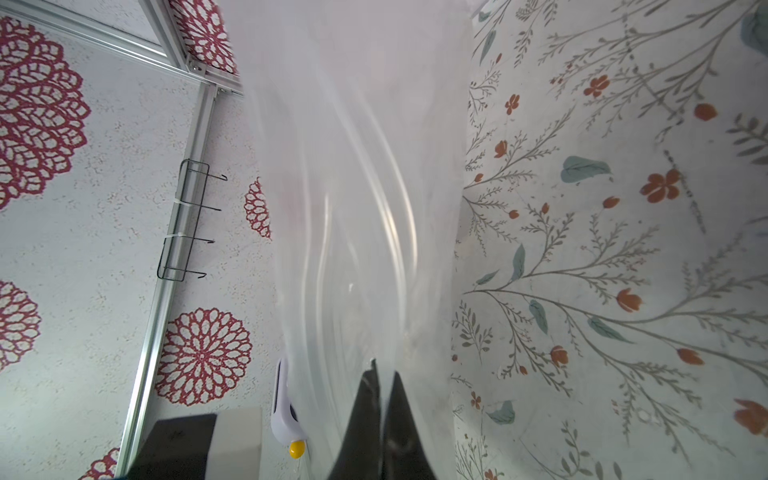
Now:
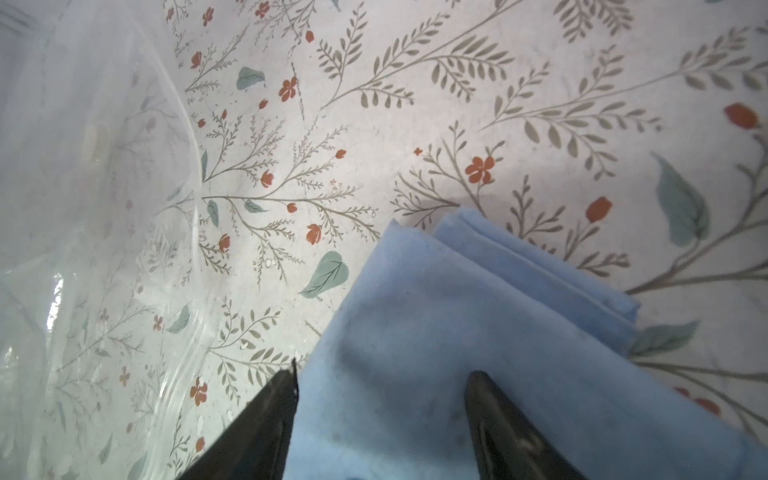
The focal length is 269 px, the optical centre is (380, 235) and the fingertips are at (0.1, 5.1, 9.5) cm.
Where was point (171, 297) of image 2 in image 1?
[489, 383]
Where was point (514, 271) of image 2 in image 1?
out of view
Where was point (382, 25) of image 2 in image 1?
out of view
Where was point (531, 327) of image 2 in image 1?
out of view
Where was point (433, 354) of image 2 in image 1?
out of view
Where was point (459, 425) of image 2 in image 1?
out of view
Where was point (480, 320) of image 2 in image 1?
out of view
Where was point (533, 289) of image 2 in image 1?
out of view
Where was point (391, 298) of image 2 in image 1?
out of view
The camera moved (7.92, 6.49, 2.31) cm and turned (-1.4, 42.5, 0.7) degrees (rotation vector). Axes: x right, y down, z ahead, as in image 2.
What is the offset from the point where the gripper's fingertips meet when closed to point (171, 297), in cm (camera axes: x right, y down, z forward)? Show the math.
Match in image 1: (489, 383)
Lens distortion: small
Without the rotation = (489, 383) rotated by (1.4, -42.5, -0.7) degrees = (281, 372)
Disparity in x = 281 - 171 = 110 px
Pixels from centre = 281 - 380 = -99 px
Depth = (focal length · move right - pixels from centre · move ahead) / disparity = (269 · 7.92 - (-99) · 2.31) / 110 = (2130.48 - (-228.69)) / 110 = 2359.17 / 110 = 21.4 cm
Right of the camera ≈ -16.7 cm
Down from the camera ≈ 4.7 cm
Offset = (right, down, depth) - fingertips = (-16.7, 4.7, 21.4) - (0.1, 5.1, 9.5) = (-16.8, -0.4, 11.9) cm
Between the fingers? no
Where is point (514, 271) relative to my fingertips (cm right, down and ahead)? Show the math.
Match in image 1: out of view, so can't triangulate
Estimated depth ≈ 10.9 cm
Right of the camera = (x - centre x) · depth / focal length = (514 - 380) · 10.9 / 269 = 5.4 cm
Down from the camera = (y - centre y) · depth / focal length = (271 - 235) · 10.9 / 269 = 1.5 cm
Offset = (right, down, depth) - fingertips = (5.4, 1.5, 10.9) - (0.1, 5.1, 9.5) = (5.3, -3.6, 1.4) cm
Between the fingers? no
